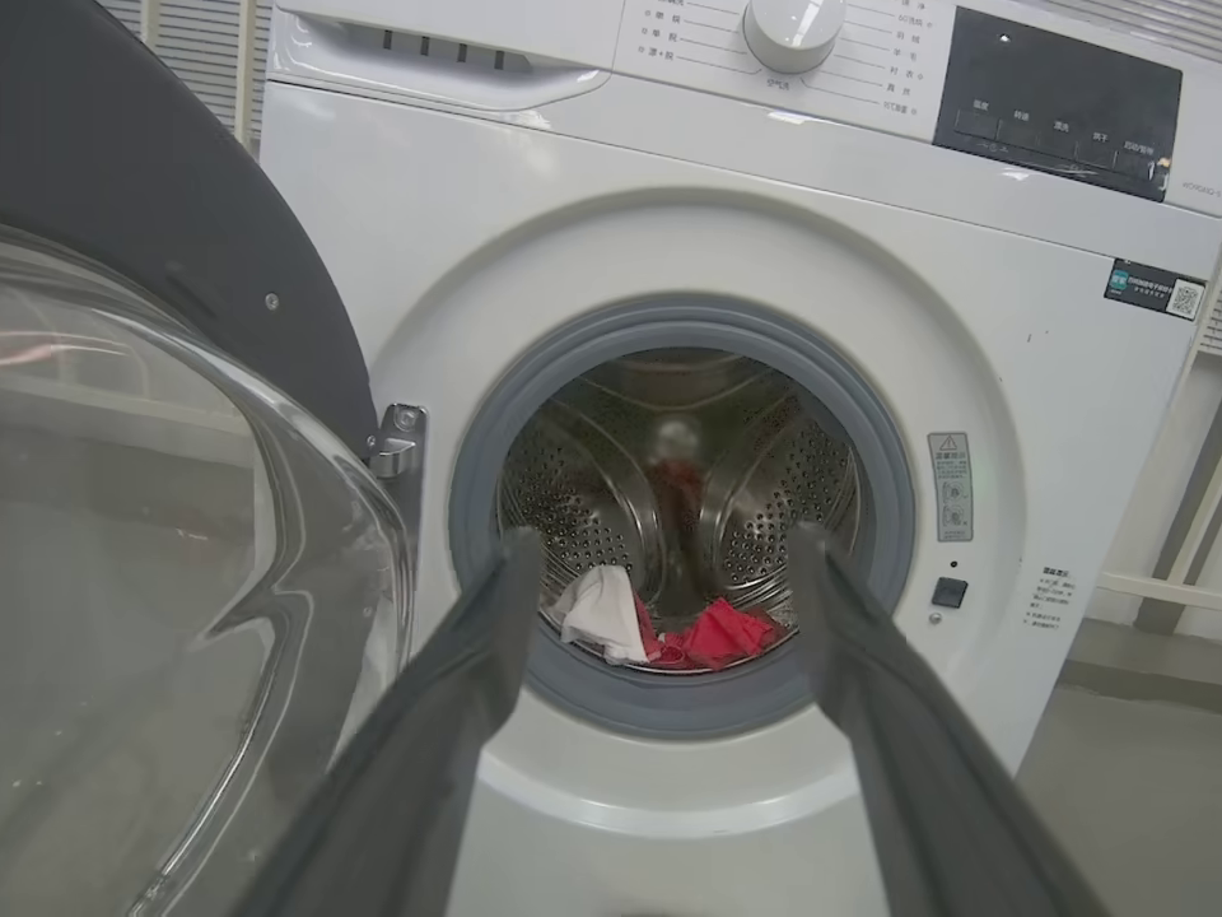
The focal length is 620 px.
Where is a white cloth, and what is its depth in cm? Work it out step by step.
Position in the image: (596, 615)
Endpoints: (561, 627), (635, 611)
Size in the image = √((635 − 561)² + (627 − 611)²) = 76 px
True size ≈ 6.7 cm
Distance = focal length × true size ÷ size in the image = 620 × 6.7 ÷ 76 = 54.7 cm
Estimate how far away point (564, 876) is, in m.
0.52
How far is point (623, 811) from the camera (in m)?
0.52
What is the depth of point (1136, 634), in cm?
153.2
